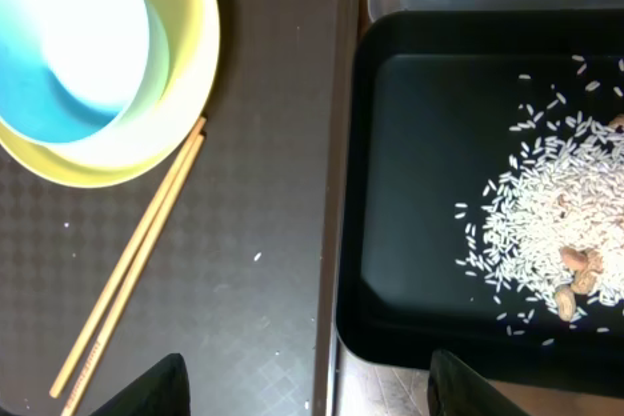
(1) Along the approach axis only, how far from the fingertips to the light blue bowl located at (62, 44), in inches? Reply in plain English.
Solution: To be level with the light blue bowl located at (62, 44), the gripper must still advance 9.8 in.
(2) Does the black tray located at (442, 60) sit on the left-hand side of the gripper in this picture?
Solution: No
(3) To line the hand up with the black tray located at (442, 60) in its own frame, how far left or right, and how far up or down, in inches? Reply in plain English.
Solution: The alignment correction needed for the black tray located at (442, 60) in the gripper's own frame is 3.2 in to the right and 2.3 in up.
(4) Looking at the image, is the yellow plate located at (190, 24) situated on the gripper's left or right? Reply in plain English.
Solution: Aligning the TCP with the yellow plate located at (190, 24) requires a shift to the left.
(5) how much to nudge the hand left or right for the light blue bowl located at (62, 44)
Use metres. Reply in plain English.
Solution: The TCP must translate sideways to align with the light blue bowl located at (62, 44), by 0.166 m to the left.
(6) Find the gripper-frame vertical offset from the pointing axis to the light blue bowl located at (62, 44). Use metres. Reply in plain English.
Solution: In the gripper's own frame, the vertical correction needed to align with the light blue bowl located at (62, 44) is 0.066 m up.
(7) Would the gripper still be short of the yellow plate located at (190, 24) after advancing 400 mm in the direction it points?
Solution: No
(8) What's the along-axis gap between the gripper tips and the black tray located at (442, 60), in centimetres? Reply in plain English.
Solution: Projected onto the approach axis, the distance from the fingertips to the black tray located at (442, 60) comes to 19.8 cm.
